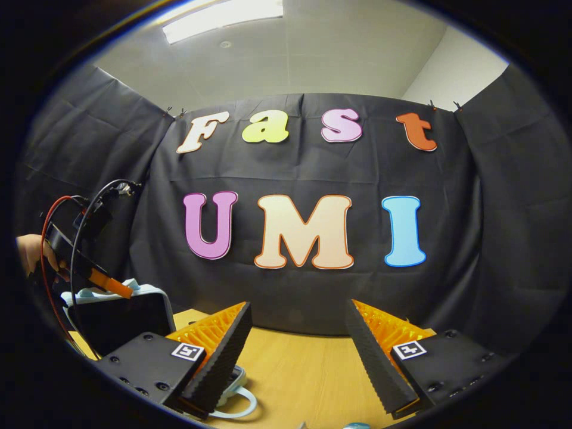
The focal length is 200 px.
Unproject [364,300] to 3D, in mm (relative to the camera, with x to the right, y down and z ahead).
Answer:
(294, 374, 616)

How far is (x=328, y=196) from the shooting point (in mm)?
745

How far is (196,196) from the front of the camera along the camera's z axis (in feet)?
2.639

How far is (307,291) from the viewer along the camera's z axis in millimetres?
665

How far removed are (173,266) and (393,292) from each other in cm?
98.1

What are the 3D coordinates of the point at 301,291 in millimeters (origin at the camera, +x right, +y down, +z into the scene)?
(54, 330, 670)

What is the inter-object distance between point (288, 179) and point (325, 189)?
161 millimetres

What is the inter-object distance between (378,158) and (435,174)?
0.939 feet

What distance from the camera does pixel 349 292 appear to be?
2.084ft

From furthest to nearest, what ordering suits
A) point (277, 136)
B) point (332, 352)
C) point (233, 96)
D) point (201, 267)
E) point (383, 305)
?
point (233, 96) > point (277, 136) > point (201, 267) > point (383, 305) > point (332, 352)

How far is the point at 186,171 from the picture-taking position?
34.24 inches

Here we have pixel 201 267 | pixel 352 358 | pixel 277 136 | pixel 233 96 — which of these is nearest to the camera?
pixel 352 358

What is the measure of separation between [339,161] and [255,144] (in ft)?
1.322

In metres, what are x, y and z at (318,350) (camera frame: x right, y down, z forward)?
(0.106, 0.560, 0.520)

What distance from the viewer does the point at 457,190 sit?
0.594 m

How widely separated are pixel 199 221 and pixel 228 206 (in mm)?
168

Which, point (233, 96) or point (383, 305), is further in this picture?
point (233, 96)

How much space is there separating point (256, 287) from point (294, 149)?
2.249 feet

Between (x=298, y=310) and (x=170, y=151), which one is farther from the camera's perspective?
(x=170, y=151)

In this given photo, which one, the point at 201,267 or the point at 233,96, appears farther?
the point at 233,96

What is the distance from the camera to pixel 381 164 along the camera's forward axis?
0.731 metres

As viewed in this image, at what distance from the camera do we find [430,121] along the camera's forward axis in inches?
27.45

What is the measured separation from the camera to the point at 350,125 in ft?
2.648
